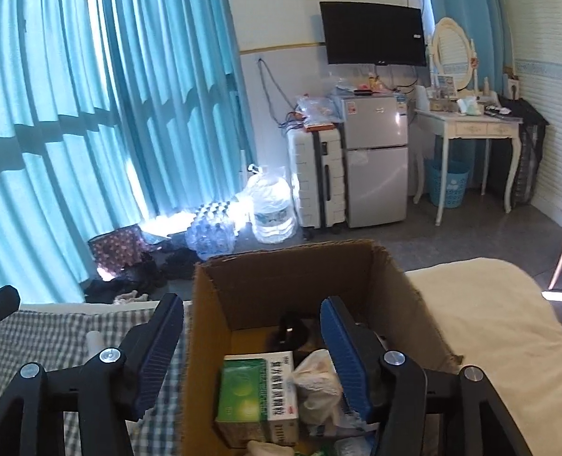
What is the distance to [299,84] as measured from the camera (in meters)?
1.71

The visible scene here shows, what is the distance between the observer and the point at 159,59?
1613 millimetres

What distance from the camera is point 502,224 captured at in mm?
1595

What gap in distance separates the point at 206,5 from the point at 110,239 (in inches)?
64.92

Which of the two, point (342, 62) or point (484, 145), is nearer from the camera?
point (342, 62)

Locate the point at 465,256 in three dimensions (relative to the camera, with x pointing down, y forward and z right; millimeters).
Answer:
(160, 1403, 1051)

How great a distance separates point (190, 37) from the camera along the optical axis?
1.56 m

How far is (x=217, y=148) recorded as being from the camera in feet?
6.38

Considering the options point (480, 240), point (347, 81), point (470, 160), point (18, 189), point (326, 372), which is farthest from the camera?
point (470, 160)

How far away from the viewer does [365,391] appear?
64 mm

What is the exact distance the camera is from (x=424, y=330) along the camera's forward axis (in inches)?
9.75

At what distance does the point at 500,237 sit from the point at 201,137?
213.0cm

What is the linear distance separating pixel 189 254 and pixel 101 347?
1.26m

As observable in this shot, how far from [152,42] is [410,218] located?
2.13 m

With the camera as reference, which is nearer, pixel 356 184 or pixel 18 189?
pixel 18 189

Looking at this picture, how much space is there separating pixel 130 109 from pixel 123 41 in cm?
52.0

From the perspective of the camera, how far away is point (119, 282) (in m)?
1.44

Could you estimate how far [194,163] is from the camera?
6.482 feet

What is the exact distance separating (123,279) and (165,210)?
83.6 centimetres

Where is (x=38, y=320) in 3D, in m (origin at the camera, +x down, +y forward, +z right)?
(0.203, 0.438, -0.512)

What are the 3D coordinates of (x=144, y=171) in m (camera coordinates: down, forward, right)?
(-0.418, 1.954, -1.000)

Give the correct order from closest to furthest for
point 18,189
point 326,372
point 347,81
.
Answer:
point 326,372 → point 18,189 → point 347,81

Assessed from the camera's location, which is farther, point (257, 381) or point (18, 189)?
point (18, 189)
